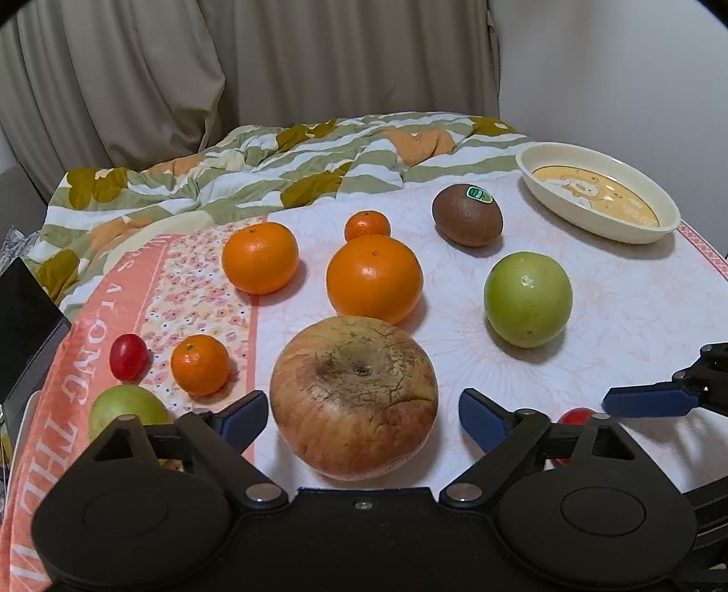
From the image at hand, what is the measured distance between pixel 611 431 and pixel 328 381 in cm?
9.7

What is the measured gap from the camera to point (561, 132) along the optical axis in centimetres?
88.1

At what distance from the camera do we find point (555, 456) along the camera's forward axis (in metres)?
0.086

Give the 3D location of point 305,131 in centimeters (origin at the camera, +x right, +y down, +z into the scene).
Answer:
(-20.6, -66.0, 106.3)

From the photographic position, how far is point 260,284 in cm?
22.7

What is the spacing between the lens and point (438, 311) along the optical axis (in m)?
0.217

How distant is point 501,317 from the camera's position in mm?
174

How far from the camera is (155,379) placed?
0.661ft

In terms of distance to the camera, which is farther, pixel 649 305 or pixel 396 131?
pixel 396 131

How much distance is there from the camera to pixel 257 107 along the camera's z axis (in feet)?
3.721

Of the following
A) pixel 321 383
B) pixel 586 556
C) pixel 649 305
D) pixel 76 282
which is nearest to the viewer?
pixel 586 556

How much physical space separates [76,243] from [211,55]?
2.594 feet

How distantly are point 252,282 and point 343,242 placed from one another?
0.297ft

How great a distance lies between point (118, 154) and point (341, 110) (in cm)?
95.9

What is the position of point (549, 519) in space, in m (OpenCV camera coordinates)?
(0.034, 0.037, 0.048)

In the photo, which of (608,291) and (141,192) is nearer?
(608,291)

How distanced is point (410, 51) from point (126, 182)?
1.173 m

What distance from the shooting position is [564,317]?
16.9 centimetres

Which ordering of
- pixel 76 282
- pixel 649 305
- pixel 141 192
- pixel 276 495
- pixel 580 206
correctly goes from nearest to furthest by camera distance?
1. pixel 276 495
2. pixel 649 305
3. pixel 580 206
4. pixel 76 282
5. pixel 141 192

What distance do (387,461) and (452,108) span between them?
1.609 meters

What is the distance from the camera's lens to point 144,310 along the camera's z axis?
9.87 inches

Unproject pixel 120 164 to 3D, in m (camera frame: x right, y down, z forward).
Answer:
(-1.003, -0.634, 1.021)
